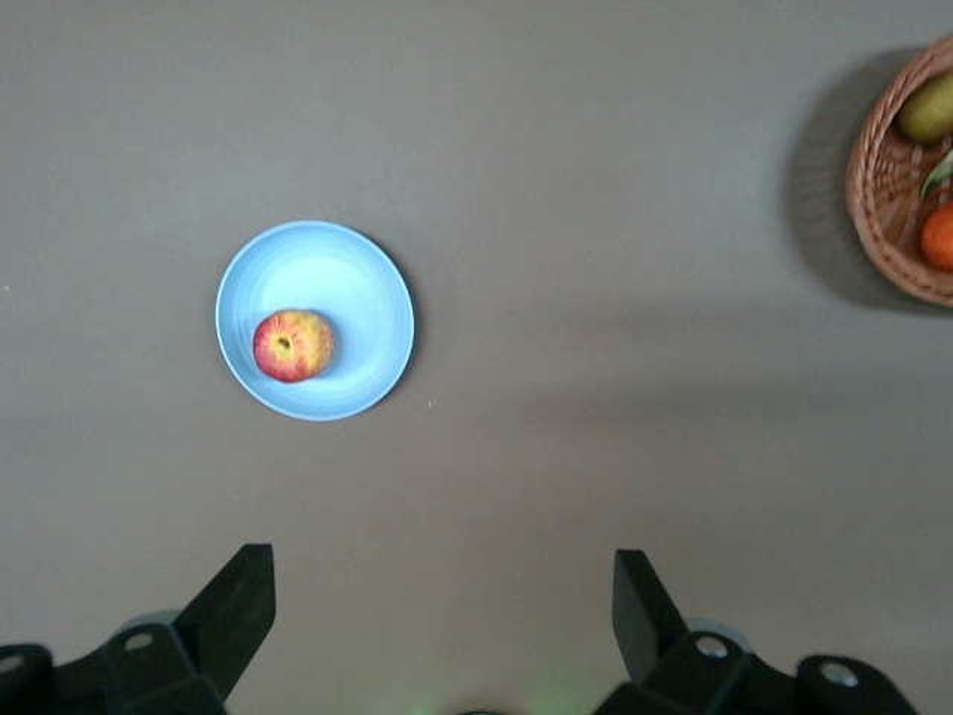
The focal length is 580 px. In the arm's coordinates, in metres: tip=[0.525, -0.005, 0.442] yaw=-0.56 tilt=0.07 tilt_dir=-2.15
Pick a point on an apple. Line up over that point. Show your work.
Apple: at (292, 343)
Spot straight below the gripper: (472, 357)
Error right in the image ≈ -0.166 m
Error up in the image ≈ 0.026 m
Image right, in the arm's axes = (cos(yaw), sin(yaw)) = (cos(-0.56), sin(-0.56)) = (0.847, -0.531)
Image up, in the arm's axes = (-sin(yaw), cos(yaw)) = (0.531, 0.847)
Move = error right · image right + error up · image up = -0.166 · (0.847, -0.531) + 0.026 · (0.531, 0.847) = (-0.127, 0.110) m
New position = tip + move = (0.525, -0.005) + (-0.127, 0.110) = (0.398, 0.105) m
Length of the move = √((-0.127)² + 0.110²) = 0.168 m
Lined up already (within 0.02 m)? 0.168 ≥ 0.02, so no
